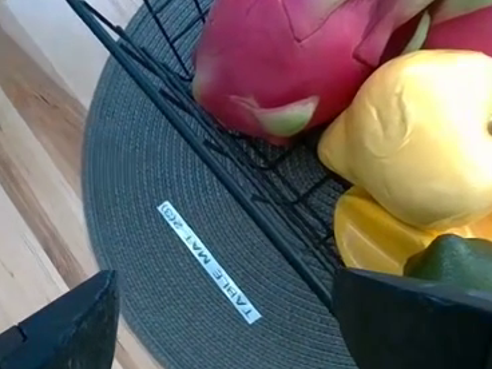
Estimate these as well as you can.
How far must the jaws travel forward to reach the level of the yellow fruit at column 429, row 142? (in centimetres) Approx. 6.9 centimetres.
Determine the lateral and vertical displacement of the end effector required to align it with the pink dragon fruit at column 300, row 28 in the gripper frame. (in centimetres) 3.8 centimetres to the right, 6.4 centimetres up.
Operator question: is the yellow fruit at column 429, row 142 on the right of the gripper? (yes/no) Yes.
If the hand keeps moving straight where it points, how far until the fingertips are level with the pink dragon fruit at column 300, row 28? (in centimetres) Approx. 10.9 centimetres.
